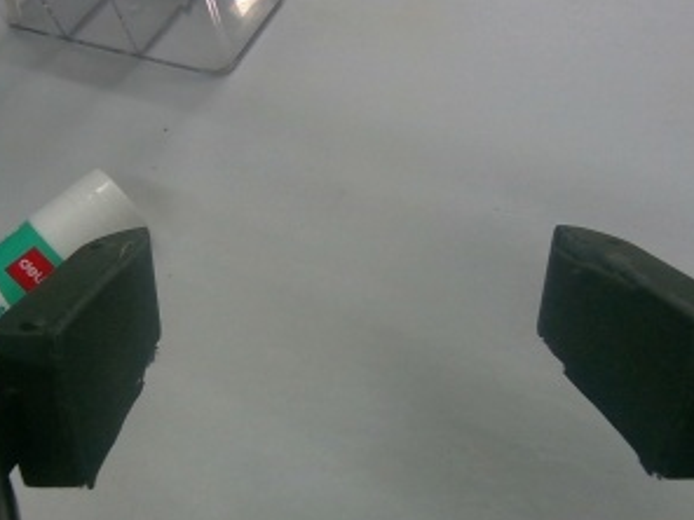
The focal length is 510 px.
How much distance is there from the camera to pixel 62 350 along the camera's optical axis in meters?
0.06

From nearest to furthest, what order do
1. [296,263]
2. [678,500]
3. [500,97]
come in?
[678,500], [296,263], [500,97]

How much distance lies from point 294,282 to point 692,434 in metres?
0.11

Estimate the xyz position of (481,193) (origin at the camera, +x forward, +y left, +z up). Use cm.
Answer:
(16.8, -4.3, 2.2)

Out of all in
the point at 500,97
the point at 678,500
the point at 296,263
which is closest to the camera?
the point at 678,500

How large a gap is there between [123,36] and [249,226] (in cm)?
11.0

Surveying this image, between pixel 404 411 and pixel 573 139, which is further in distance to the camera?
pixel 573 139

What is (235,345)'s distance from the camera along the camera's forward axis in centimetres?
14.6

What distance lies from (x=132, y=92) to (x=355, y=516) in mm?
178

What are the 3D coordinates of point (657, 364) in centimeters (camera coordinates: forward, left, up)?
(7.4, -4.3, -1.5)

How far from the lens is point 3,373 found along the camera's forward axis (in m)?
0.06

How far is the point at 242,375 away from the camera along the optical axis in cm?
14.1

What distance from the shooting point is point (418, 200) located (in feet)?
0.55

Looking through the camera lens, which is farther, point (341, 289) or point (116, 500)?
point (341, 289)

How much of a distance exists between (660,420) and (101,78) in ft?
0.73

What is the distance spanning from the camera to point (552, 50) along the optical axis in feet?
0.65

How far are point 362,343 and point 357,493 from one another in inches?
1.54

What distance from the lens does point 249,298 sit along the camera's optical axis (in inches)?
6.04

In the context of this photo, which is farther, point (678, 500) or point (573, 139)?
point (573, 139)

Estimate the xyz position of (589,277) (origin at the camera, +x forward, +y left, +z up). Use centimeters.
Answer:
(8.6, -4.0, -0.3)

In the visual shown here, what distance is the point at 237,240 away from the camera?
16.4cm

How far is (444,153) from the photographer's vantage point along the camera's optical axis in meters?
0.18

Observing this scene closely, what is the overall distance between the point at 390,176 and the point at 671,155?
9.0 centimetres
